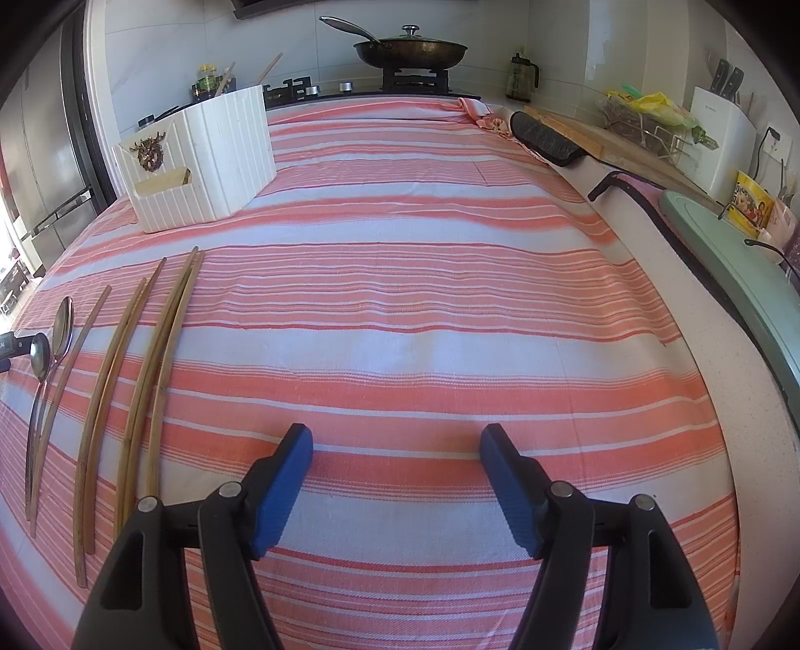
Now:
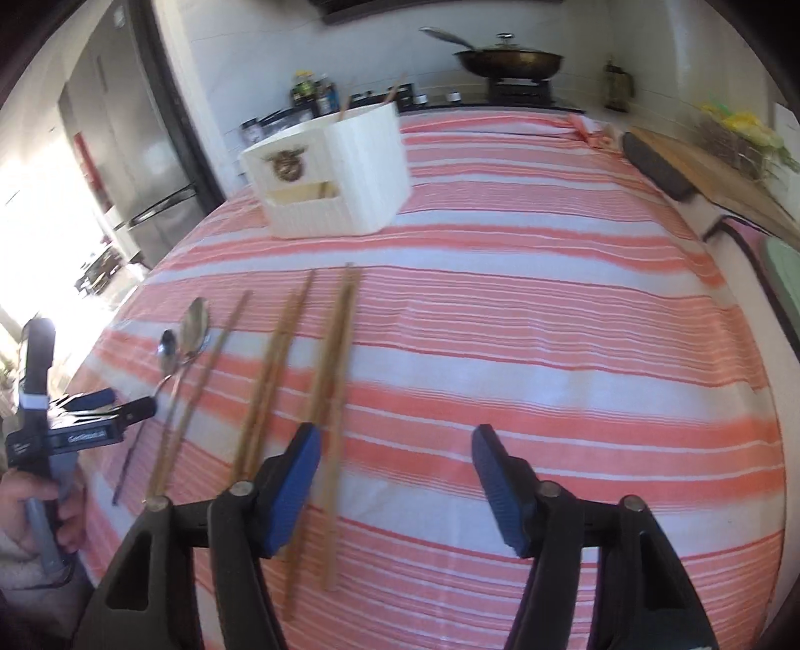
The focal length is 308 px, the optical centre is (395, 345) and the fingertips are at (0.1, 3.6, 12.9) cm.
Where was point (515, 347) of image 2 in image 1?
[345, 312]
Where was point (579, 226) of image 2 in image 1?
[444, 192]
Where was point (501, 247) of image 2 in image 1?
[350, 216]
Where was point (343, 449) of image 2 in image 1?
[161, 436]
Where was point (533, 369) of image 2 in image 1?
[363, 334]
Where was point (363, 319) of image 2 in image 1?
[197, 300]
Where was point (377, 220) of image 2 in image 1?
[233, 204]
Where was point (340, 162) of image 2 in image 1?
[194, 146]
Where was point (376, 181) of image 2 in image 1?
[231, 163]
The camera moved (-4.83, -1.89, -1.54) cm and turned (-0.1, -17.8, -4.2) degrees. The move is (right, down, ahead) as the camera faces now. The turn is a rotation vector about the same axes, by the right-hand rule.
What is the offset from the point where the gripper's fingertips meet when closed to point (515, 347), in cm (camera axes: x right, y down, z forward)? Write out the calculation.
Same point in image 1: (345, 312)
Lens distortion: too large to triangulate
Depth by eye ~ 17.9 cm
Right of the camera ~ 7.4 cm
Down from the camera ~ 0.1 cm
From the fingertips = (right, down, depth) - fingertips = (7.4, 0.1, 17.9) - (0.1, 3.6, 12.9) = (7.3, -3.5, 5.0) cm
Between the fingers? no
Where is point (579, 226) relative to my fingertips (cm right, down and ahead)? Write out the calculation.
Same point in image 1: (444, 192)
Lens distortion: too large to triangulate
Depth by eye ~ 24.3 cm
Right of the camera ~ 17.9 cm
Down from the camera ~ -11.6 cm
From the fingertips = (right, down, depth) - fingertips = (17.9, -11.6, 24.3) - (0.1, 3.6, 12.9) = (17.8, -15.2, 11.4) cm
Between the fingers? no
